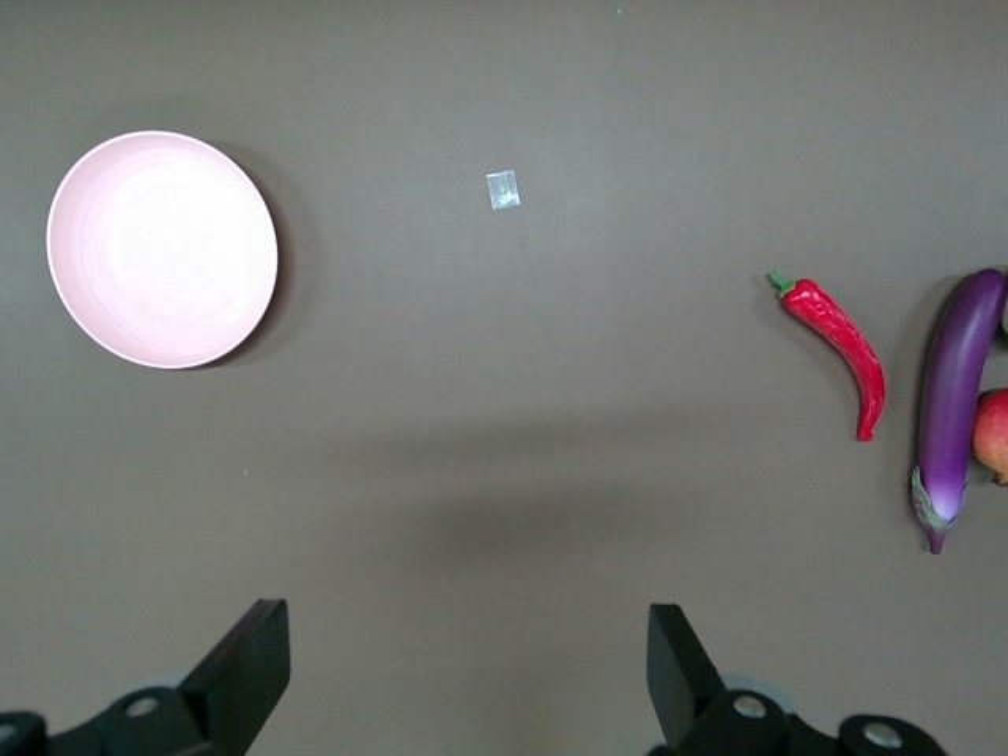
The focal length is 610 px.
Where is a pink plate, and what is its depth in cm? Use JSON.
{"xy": [163, 249], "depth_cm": 53.3}
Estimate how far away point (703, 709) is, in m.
0.111
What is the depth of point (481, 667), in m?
0.588
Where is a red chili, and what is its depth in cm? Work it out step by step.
Position in the image: (841, 334)
Opposite edges: (800, 279), (879, 418)
Apparent size = sqrt((879 - 800)^2 + (418 - 279)^2) = 160 px
Actual size ≈ 14.4 cm
Distance from the camera = focal length * actual size / apparent size = 610 * 14.4 / 160 = 54.9 cm
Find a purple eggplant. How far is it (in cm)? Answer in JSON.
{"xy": [955, 403], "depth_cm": 51.0}
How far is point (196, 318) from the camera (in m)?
0.541
